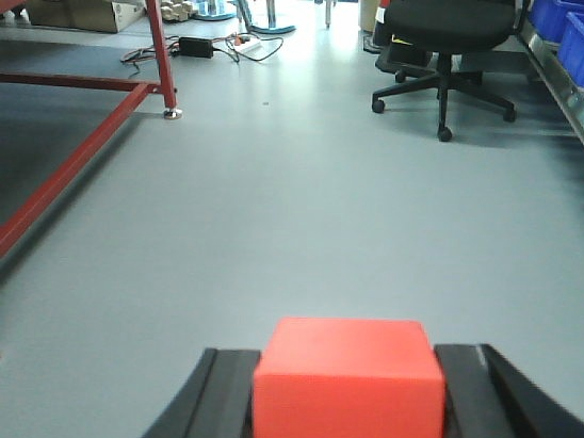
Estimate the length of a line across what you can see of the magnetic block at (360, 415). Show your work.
Physical size ≈ 3.3 cm
Edge pixels: (254, 415), (442, 415)
Size in the image = 442 - 254 = 188 px
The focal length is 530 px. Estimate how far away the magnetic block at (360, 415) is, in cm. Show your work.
Distance = focal length · physical size / size in the image = 530 · 3.3 / 188 = 9.3 cm
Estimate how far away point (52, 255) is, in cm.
155.6
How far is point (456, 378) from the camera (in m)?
0.097
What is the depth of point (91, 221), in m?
1.688
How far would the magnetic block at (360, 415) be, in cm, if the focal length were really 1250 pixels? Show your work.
Distance = focal length · physical size / size in the image = 1250 · 3.3 / 188 = 21.9 cm
